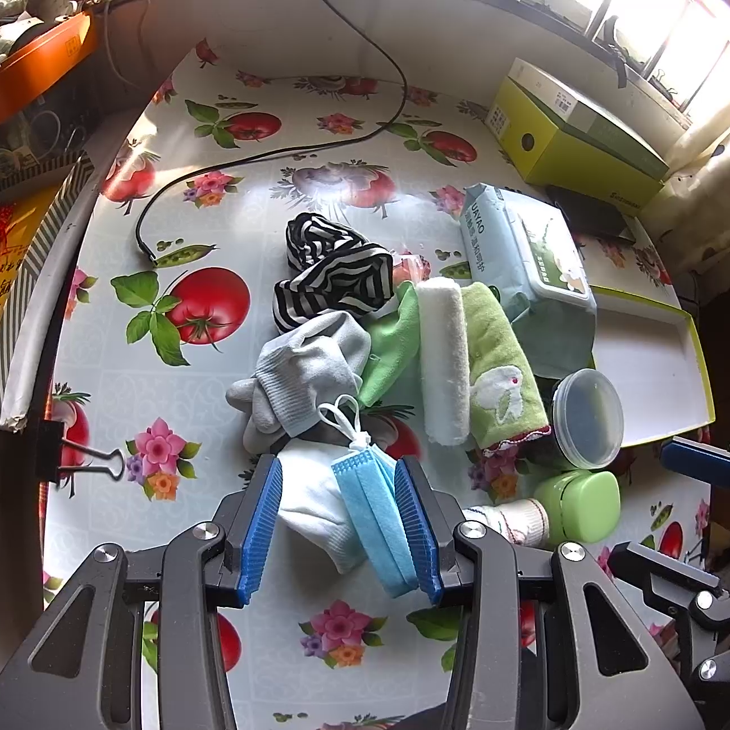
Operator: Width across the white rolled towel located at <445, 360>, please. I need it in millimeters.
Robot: 30 millimeters
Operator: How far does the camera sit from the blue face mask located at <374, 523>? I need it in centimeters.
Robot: 16.6 centimeters
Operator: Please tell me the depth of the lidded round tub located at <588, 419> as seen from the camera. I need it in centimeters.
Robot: 19.1 centimeters
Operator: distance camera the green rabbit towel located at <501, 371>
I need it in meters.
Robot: 0.203 meters
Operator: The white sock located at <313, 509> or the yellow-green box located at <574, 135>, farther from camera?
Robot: the yellow-green box
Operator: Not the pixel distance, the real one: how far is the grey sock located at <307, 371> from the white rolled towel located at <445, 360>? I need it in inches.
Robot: 3.2 inches
